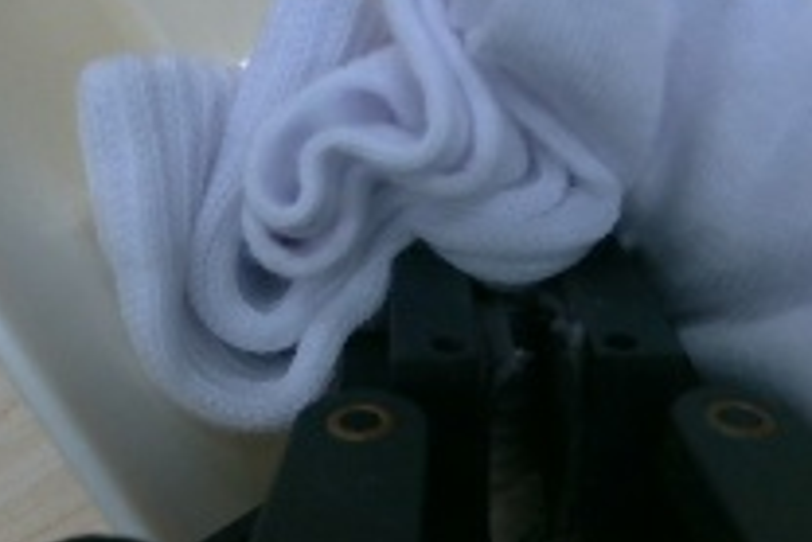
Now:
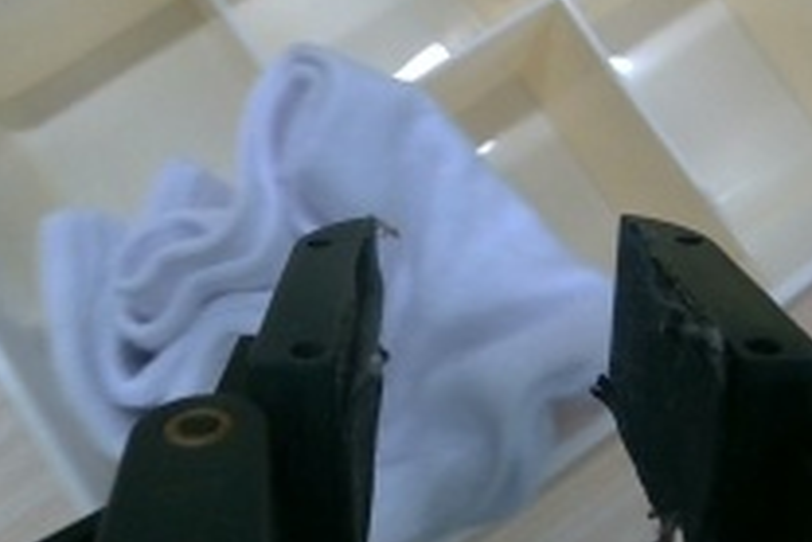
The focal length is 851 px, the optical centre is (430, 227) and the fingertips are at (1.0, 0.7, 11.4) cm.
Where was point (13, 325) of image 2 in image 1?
[47, 241]
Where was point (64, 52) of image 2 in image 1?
out of view
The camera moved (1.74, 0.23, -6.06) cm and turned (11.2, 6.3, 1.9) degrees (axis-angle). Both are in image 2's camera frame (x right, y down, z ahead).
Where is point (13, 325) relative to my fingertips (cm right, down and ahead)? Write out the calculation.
Match in image 1: (47, 241)
Lens distortion: small
Corrected for the turn = (47, 241) rotated by (-11.2, -6.3, -1.9) degrees = (-80, 432)
Shift in y = 432 - 325 = 107 px
Pixels from centre = 432 - 227 = 205 px
Depth = (focal length * move down - pixels from centre * move ahead) / shift = (851 * 0.23 - 205 * (-6.06)) / 107 = (195.73 - (-1242.3)) / 107 = 1438.03 / 107 = 13.4 cm
Right of the camera = (x - centre x) * depth / focal length = (13 - 430) * 13.4 / 851 = -6.6 cm
Down from the camera = (y - centre y) * depth / focal length = (325 - 227) * 13.4 / 851 = 1.5 cm
Offset = (right, down, depth) - fingertips = (-6.6, 1.5, 13.4) - (1.0, 0.7, 11.4) = (-7.6, 0.8, 2.0) cm
Would closing now pinch that exact spot? no
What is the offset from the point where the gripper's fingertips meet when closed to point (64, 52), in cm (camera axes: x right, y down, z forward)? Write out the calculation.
Match in image 1: out of view, so can't triangulate
Depth ~ 20.0 cm
Right of the camera = (x - centre x) * depth / focal length = (64 - 430) * 20.0 / 851 = -8.6 cm
Down from the camera = (y - centre y) * depth / focal length = (52 - 227) * 20.0 / 851 = -4.1 cm
Offset = (right, down, depth) - fingertips = (-8.6, -4.1, 20.0) - (1.0, 0.7, 11.4) = (-9.6, -4.8, 8.6) cm
Would closing now pinch that exact spot? no
